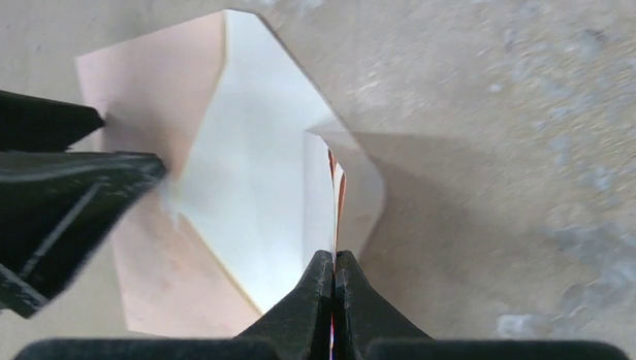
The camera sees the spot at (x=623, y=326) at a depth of fourteen centimetres.
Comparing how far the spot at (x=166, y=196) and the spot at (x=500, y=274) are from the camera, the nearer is the spot at (x=500, y=274).
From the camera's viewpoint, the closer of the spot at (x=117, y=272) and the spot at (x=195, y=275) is the spot at (x=195, y=275).
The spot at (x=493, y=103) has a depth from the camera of fifteen centimetres.
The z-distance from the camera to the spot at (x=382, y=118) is seventeen centimetres.
